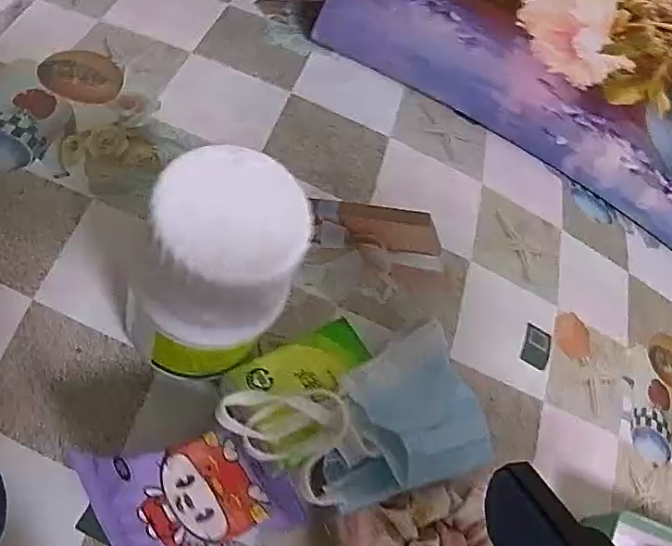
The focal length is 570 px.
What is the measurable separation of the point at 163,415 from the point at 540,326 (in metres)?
0.222

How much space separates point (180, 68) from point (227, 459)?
0.235m

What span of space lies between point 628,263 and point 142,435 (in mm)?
351

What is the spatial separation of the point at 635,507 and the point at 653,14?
1.019 feet

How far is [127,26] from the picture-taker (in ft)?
1.062

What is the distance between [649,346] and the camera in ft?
1.176

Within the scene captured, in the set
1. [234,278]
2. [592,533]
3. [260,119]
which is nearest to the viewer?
[592,533]

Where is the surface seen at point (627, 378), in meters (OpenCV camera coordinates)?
(0.196, 0.065, 0.338)

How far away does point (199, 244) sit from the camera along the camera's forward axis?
16.0 centimetres

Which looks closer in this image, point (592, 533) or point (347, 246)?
point (592, 533)

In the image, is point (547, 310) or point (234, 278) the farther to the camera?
point (547, 310)

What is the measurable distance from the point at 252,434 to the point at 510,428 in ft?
0.502

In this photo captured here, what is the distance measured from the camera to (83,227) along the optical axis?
0.256 metres

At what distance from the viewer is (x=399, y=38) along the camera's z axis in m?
0.355

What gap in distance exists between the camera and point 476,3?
33.0 cm

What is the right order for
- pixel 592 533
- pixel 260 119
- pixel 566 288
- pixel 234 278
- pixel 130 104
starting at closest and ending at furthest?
pixel 592 533
pixel 234 278
pixel 130 104
pixel 260 119
pixel 566 288

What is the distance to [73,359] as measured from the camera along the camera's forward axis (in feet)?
0.747

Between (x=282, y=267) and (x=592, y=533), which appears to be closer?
(x=592, y=533)

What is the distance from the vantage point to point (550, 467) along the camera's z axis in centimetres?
28.9

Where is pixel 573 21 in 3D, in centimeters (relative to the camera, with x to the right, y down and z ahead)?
(16.0, -16.3, 32.3)

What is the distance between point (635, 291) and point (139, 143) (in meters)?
0.346

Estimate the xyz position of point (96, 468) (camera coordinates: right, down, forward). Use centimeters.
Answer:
(-8.0, 6.7, 17.3)

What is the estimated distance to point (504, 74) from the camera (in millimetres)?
358
